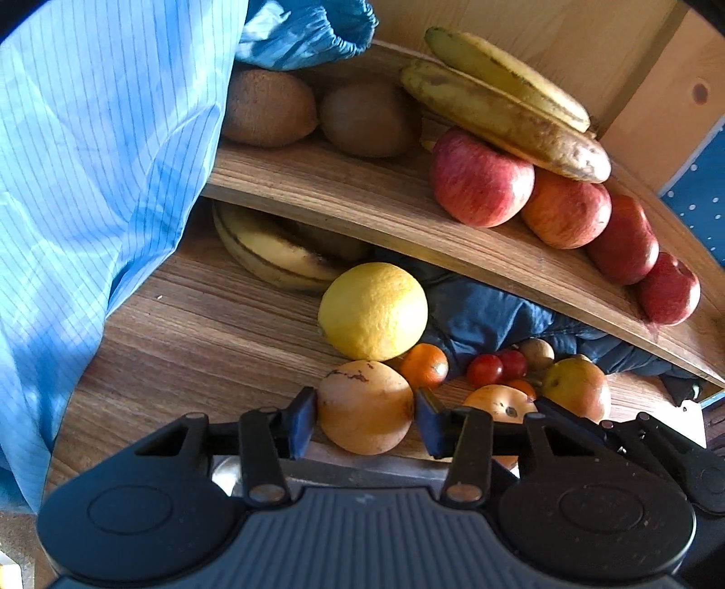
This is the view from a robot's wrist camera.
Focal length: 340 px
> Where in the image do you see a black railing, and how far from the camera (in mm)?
No black railing in view
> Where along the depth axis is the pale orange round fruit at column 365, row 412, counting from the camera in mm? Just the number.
130
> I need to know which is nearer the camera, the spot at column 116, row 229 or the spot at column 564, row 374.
spot at column 116, row 229
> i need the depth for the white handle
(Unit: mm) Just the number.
Not in this picture
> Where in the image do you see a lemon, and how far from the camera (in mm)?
column 374, row 311, 175 millimeters
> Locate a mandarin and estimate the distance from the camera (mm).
column 424, row 365, 189 millimeters
